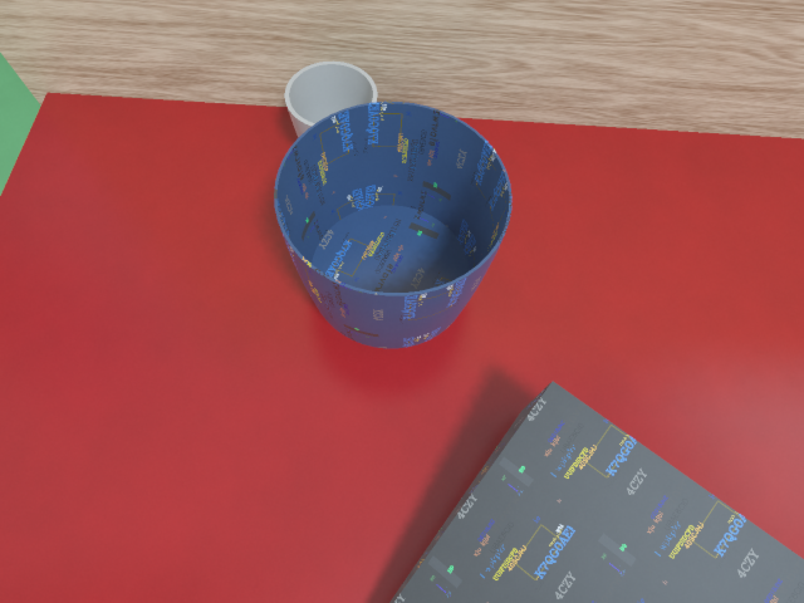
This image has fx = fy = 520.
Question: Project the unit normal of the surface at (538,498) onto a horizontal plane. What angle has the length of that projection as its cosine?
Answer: 73 degrees

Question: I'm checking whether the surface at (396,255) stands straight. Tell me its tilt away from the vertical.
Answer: 90 degrees

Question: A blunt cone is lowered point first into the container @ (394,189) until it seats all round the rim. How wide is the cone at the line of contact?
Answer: 11.0 cm

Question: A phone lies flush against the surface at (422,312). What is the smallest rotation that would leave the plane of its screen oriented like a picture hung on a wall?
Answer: 3 degrees

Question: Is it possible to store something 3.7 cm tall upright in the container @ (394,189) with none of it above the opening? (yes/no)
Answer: yes

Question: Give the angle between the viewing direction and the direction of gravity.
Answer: 25 degrees

